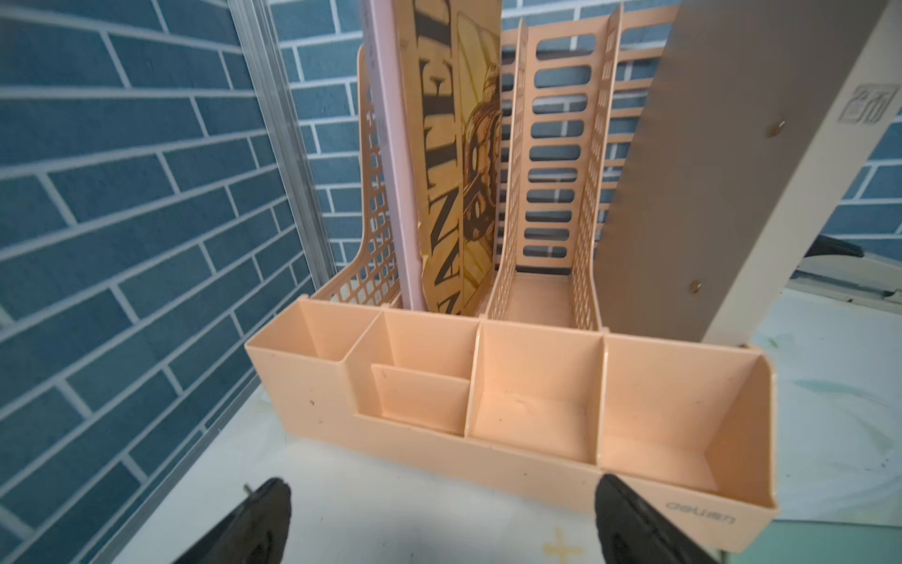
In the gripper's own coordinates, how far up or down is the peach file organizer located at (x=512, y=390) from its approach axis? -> down by 86 millimetres
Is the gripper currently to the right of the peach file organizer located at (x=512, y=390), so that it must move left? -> no
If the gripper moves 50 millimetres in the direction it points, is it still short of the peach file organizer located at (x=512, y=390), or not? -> yes
